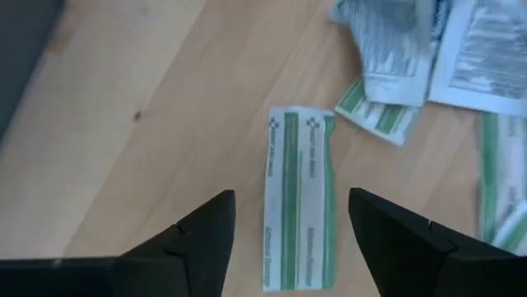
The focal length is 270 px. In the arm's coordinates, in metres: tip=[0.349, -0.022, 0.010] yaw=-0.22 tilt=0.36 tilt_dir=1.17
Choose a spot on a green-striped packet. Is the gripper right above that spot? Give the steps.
Green-striped packet: at (299, 214)
Where the gripper would land: (284, 191)
Offset right in the picture ≈ 0.007 m
Offset up in the picture ≈ -0.011 m
Picture right, in the arm's axes = (cos(yaw), sin(yaw)) = (cos(-0.22), sin(-0.22)) = (0.976, -0.218)
Picture up, in the arm's axes = (-sin(yaw), cos(yaw)) = (0.218, 0.976)
Move = offset right * picture right + offset up * picture up = 0.007 * (0.976, -0.218) + (-0.011) * (0.218, 0.976) = (0.004, -0.012) m
New position = tip + move = (0.349, -0.022) + (0.004, -0.012) = (0.353, -0.034) m
Length of the move = sqrt(0.004^2 + (-0.012)^2) = 0.013 m
Lined up (within 0.02 m)? 0.013 < 0.02, so yes
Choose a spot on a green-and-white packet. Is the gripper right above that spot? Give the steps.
Green-and-white packet: at (504, 128)
Where the gripper would land: (284, 191)
Offset right in the picture ≈ 0.105 m
Offset up in the picture ≈ 0.030 m
Picture right, in the arm's axes = (cos(yaw), sin(yaw)) = (cos(-0.22), sin(-0.22)) = (0.976, -0.218)
Picture up, in the arm's axes = (-sin(yaw), cos(yaw)) = (0.218, 0.976)
Move = offset right * picture right + offset up * picture up = 0.105 * (0.976, -0.218) + 0.030 * (0.218, 0.976) = (0.109, 0.006) m
New position = tip + move = (0.349, -0.022) + (0.109, 0.006) = (0.458, -0.016) m
Length of the move = sqrt(0.109^2 + 0.006^2) = 0.109 m
Lined up (within 0.02 m)? 0.109 >= 0.02, so no
